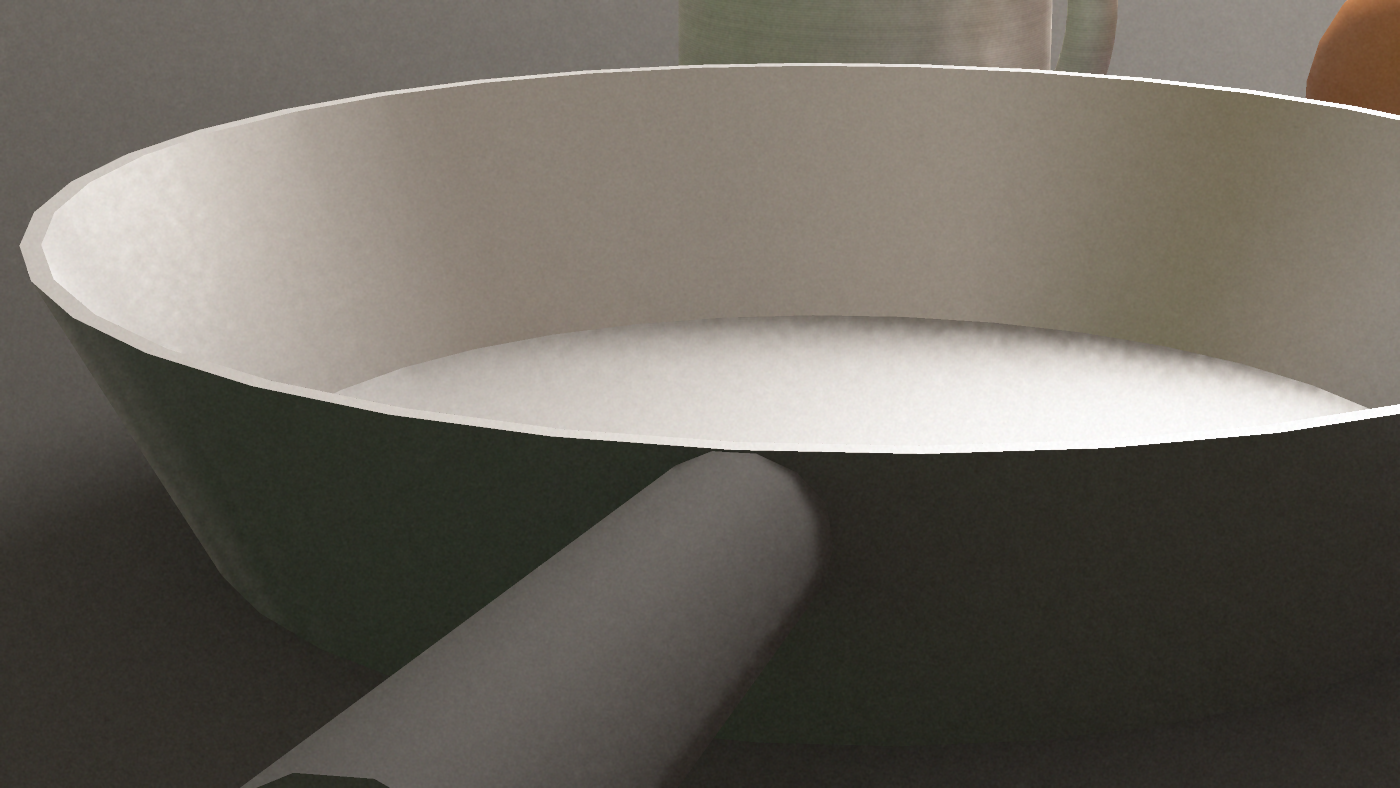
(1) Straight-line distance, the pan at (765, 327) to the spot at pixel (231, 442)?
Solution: around 0.182 meters
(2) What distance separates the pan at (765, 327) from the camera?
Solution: around 0.552 meters
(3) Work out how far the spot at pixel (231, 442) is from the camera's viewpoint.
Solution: around 0.385 meters
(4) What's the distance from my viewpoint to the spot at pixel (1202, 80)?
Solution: around 0.800 meters
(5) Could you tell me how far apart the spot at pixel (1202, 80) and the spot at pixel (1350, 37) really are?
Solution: around 0.209 meters
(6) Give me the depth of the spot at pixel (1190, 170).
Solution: around 0.547 meters
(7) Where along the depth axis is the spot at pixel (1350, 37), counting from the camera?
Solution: around 0.592 meters
